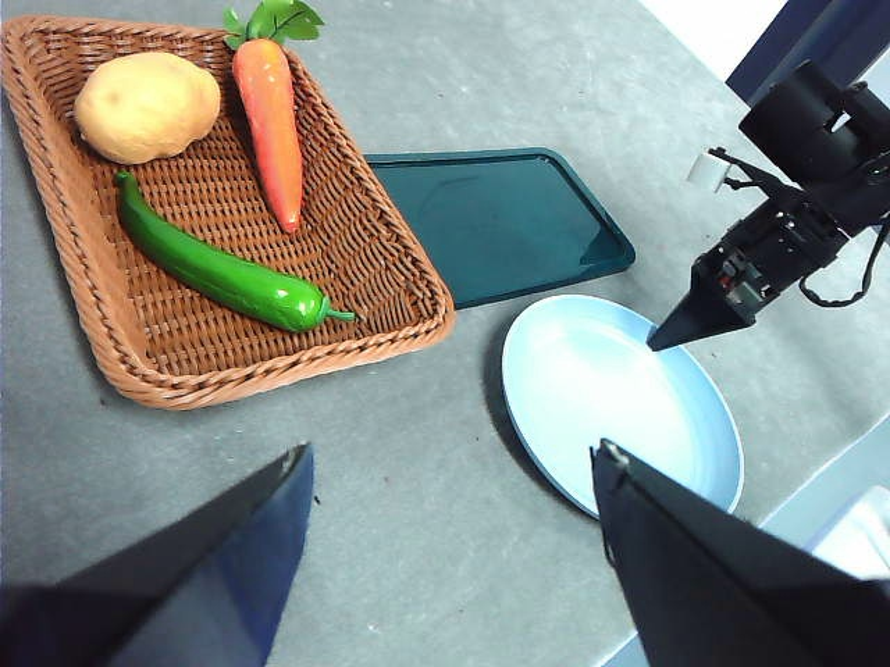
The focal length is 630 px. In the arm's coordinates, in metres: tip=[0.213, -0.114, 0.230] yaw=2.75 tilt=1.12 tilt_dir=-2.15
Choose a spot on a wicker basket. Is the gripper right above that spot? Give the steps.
Wicker basket: at (278, 373)
Going straight down, the gripper lands: below the picture
Gap right in the picture ≈ -0.036 m
Gap up in the picture ≈ 0.126 m
Picture right, in the arm's axes = (cos(yaw), sin(yaw)) = (cos(2.75), sin(2.75)) = (-0.924, 0.382)
Picture up, in the arm's axes = (-sin(yaw), cos(yaw)) = (-0.382, -0.924)
Move = gap right × picture right + gap up × picture up = -0.036 × (-0.924, 0.382) + 0.126 × (-0.382, -0.924) = (-0.015, -0.130) m
New position = tip + move = (0.213, -0.114) + (-0.015, -0.130) = (0.198, -0.244) m
Length of the move = √((-0.015)² + (-0.130)²) = 0.131 m
Lined up (within 0.02 m)? 0.131 ≥ 0.02, so no
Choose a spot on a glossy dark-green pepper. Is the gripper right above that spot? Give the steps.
Glossy dark-green pepper: at (221, 273)
Going straight down, the gripper lands: below the picture
Gap right in the picture ≈ -0.079 m
Gap up in the picture ≈ 0.198 m
Picture right, in the arm's axes = (cos(yaw), sin(yaw)) = (cos(2.75), sin(2.75)) = (-0.924, 0.382)
Picture up, in the arm's axes = (-sin(yaw), cos(yaw)) = (-0.382, -0.924)
Move = gap right × picture right + gap up × picture up = -0.079 × (-0.924, 0.382) + 0.198 × (-0.382, -0.924) = (-0.003, -0.213) m
New position = tip + move = (0.213, -0.114) + (-0.003, -0.213) = (0.210, -0.327) m
Length of the move = √((-0.003)² + (-0.213)²) = 0.213 m
Lined up (within 0.02 m)? 0.213 ≥ 0.02, so no
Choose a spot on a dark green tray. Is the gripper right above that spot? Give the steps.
Dark green tray: at (501, 221)
Going straight down, the gripper lands: below the picture
Gap right in the picture ≈ 0.122 m
Gap up in the picture ≈ 0.380 m
Picture right, in the arm's axes = (cos(yaw), sin(yaw)) = (cos(2.75), sin(2.75)) = (-0.924, 0.382)
Picture up, in the arm's axes = (-sin(yaw), cos(yaw)) = (-0.382, -0.924)
Move = gap right × picture right + gap up × picture up = 0.122 × (-0.924, 0.382) + 0.380 × (-0.382, -0.924) = (-0.258, -0.305) m
New position = tip + move = (0.213, -0.114) + (-0.258, -0.305) = (-0.045, -0.419) m
Length of the move = √((-0.258)² + (-0.305)²) = 0.399 m
Lined up (within 0.02 m)? 0.399 ≥ 0.02, so no
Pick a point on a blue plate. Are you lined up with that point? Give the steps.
Blue plate: at (611, 418)
Going straight down, the gripper lands: below the picture
Gap right in the picture ≈ 0.208 m
Gap up in the picture ≈ 0.198 m
Picture right, in the arm's axes = (cos(yaw), sin(yaw)) = (cos(2.75), sin(2.75)) = (-0.924, 0.382)
Picture up, in the arm's axes = (-sin(yaw), cos(yaw)) = (-0.382, -0.924)
Move = gap right × picture right + gap up × picture up = 0.208 × (-0.924, 0.382) + 0.198 × (-0.382, -0.924) = (-0.268, -0.103) m
New position = tip + move = (0.213, -0.114) + (-0.268, -0.103) = (-0.055, -0.217) m
Length of the move = √((-0.268)² + (-0.103)²) = 0.287 m
Lined up (within 0.02 m)? 0.287 ≥ 0.02, so no
